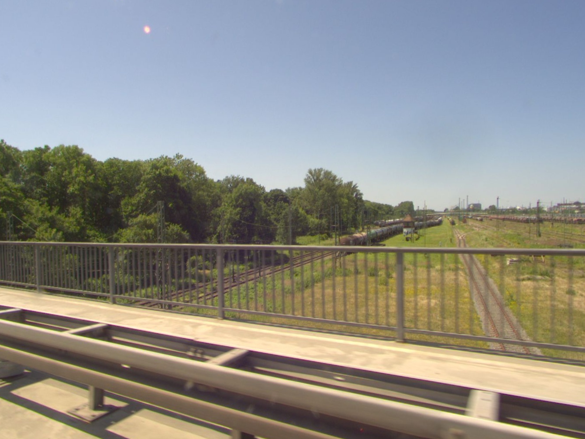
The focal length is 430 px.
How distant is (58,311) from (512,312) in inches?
1856

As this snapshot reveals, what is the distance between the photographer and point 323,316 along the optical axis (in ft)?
138

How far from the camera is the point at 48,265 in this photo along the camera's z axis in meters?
7.79

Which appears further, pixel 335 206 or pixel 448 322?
pixel 335 206

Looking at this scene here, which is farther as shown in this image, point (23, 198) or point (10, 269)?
point (23, 198)

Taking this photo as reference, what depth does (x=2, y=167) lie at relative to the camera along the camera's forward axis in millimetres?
72031

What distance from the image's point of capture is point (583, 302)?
48434 mm

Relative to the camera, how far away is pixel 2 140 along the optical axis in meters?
71.6

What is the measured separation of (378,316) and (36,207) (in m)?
51.0

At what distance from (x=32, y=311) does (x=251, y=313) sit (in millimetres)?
34777

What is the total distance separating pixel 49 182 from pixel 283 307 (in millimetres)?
54218

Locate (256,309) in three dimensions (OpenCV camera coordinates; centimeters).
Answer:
(-351, 852, 4155)

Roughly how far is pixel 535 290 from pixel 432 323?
2470 centimetres

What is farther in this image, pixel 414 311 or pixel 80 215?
pixel 80 215

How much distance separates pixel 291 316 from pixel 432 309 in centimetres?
1466

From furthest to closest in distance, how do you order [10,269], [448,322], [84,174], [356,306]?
[84,174]
[356,306]
[448,322]
[10,269]

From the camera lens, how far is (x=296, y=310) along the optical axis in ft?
148

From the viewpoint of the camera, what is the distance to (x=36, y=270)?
8244 millimetres

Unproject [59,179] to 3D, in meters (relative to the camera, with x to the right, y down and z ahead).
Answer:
(-42.06, -6.91, 73.98)

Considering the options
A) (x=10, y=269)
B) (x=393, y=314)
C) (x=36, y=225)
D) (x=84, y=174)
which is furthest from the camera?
(x=84, y=174)

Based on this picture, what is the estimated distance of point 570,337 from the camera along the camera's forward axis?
115 ft

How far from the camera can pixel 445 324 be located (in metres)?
38.5

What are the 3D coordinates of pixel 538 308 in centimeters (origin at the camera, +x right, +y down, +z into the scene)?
(2498, 880, 4608)
